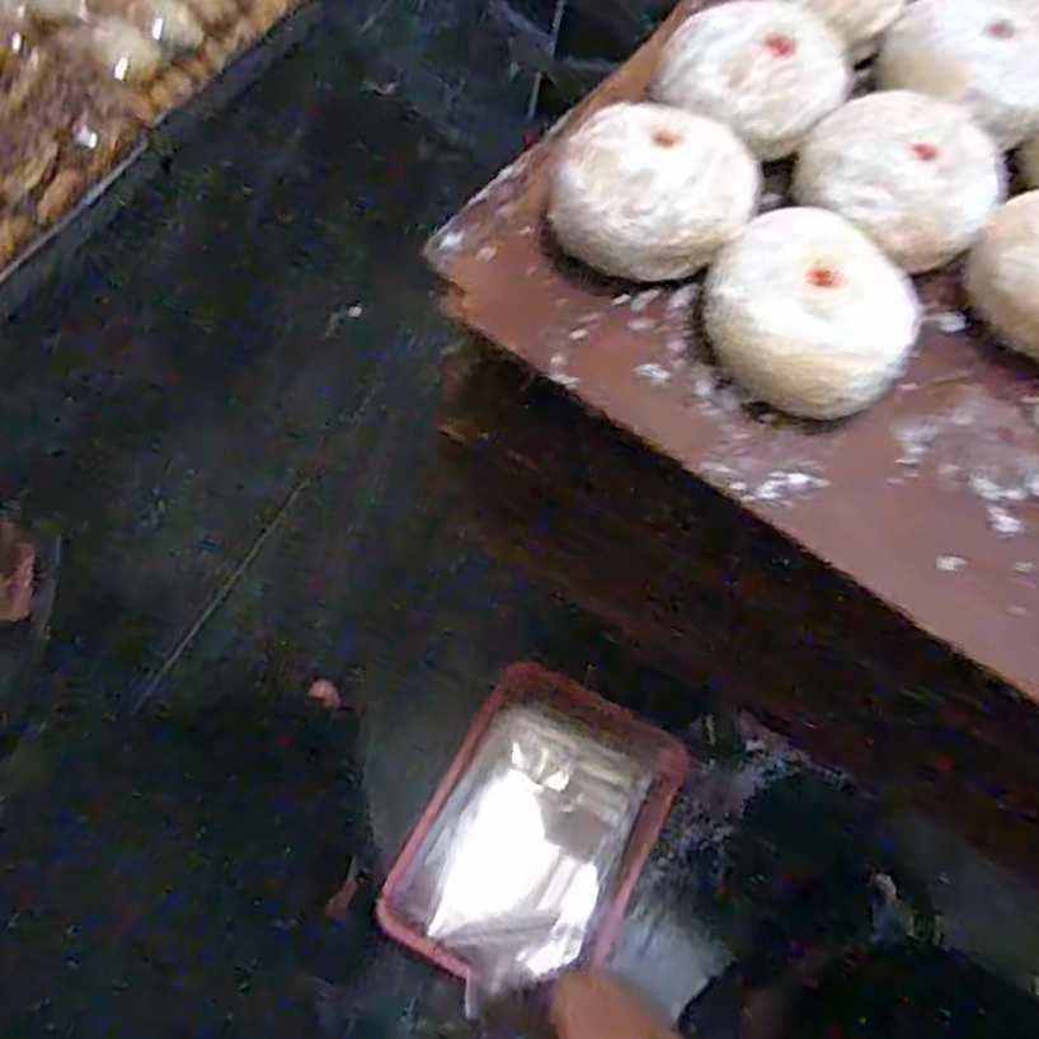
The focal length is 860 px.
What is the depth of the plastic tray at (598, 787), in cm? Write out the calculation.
Endpoints: (614, 702), (461, 979)
Physical span ≈ 29.7 cm
Apparent span = √((614 - 461)² + (979 - 702)²) = 316 px
Distance = focal length · physical span / apparent span = 860 · 29.7 / 316 = 80.8 cm
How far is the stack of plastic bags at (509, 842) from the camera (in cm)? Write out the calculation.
Endpoints: (618, 749), (466, 1013)
Physical span ≈ 28.4 cm
Apparent span = √((618 - 466)² + (1013 - 749)²) = 305 px
Distance = focal length · physical span / apparent span = 860 · 28.4 / 305 = 80.1 cm
